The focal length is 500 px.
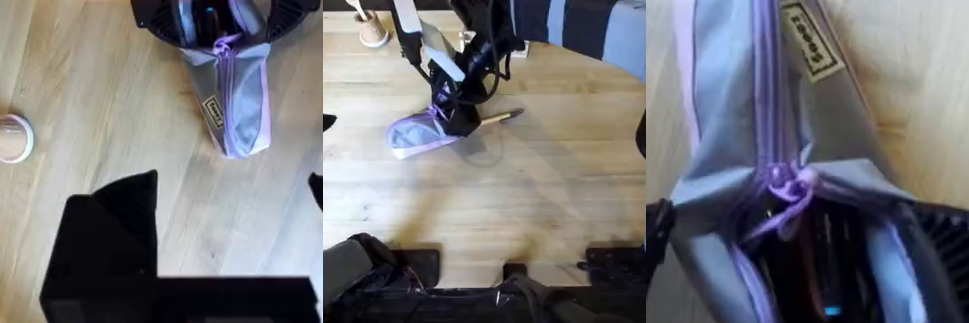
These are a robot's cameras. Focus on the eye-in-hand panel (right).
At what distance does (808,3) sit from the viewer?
0.227m

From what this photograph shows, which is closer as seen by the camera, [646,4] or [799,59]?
[799,59]

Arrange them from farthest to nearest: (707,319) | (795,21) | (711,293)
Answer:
(707,319) > (795,21) > (711,293)

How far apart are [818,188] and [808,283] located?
40mm

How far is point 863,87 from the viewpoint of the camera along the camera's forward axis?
0.279 meters

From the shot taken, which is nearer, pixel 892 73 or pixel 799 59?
pixel 799 59

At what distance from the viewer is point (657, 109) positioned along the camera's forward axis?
27.1cm

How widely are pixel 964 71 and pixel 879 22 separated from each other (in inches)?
2.13

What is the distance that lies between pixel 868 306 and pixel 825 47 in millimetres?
112

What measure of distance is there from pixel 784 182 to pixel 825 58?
6.1cm

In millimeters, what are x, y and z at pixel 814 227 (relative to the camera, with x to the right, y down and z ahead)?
(3, 27, 204)

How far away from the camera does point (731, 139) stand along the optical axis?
0.200 meters

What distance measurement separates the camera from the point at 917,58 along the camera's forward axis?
11.13 inches

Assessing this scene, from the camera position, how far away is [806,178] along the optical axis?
0.196 metres

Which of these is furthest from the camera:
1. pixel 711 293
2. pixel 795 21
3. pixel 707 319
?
pixel 707 319

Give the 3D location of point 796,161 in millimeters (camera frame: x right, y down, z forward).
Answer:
(-5, 0, 200)

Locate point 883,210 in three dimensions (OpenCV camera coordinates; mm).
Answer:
(29, 19, 198)

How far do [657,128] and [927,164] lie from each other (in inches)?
5.81

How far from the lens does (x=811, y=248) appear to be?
0.669ft

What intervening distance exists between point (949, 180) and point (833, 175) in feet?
0.342

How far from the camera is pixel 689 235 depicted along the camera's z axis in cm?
19.6

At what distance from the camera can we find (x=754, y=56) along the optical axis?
0.203m

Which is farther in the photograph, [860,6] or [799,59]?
[860,6]
